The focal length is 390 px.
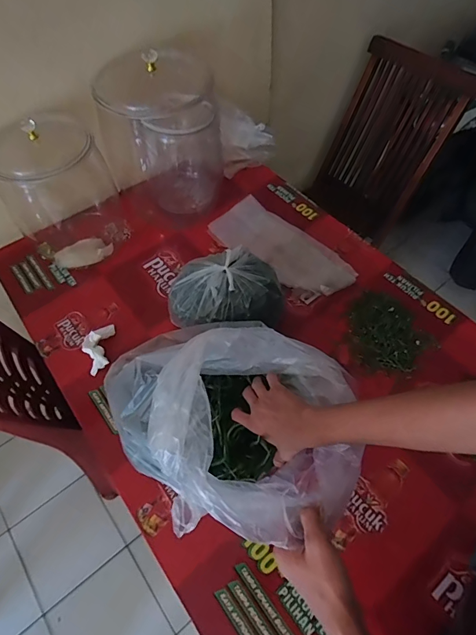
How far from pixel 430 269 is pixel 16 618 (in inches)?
84.34

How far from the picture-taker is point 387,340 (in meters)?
0.840

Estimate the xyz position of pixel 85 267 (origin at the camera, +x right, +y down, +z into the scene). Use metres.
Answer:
(-0.384, -0.126, 0.979)

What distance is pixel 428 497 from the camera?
27.03 inches

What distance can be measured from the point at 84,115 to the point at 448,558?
1108 millimetres

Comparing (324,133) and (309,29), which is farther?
(324,133)

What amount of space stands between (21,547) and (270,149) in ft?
5.197

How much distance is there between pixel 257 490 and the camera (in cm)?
48.7

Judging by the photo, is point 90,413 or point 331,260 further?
point 331,260

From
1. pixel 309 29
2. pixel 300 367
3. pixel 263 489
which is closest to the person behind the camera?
pixel 263 489

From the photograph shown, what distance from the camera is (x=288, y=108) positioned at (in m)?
1.700

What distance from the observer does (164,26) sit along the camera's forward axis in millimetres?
1016

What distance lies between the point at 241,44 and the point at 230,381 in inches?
40.97

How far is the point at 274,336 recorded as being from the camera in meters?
0.577

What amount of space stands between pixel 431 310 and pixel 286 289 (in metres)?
0.338

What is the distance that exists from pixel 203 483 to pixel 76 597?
117.9 cm

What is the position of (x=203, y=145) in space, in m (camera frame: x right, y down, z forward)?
(-0.095, -0.471, 1.065)

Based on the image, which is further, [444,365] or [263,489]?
[444,365]

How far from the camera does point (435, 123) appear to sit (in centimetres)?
146.9

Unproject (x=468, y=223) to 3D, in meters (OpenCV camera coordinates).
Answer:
(1.016, -0.414, 1.707)

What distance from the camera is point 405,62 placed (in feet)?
4.261

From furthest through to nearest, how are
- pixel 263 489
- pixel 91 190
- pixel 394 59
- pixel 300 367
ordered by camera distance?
pixel 394 59 > pixel 91 190 > pixel 300 367 > pixel 263 489

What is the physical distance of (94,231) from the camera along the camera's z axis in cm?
104.9
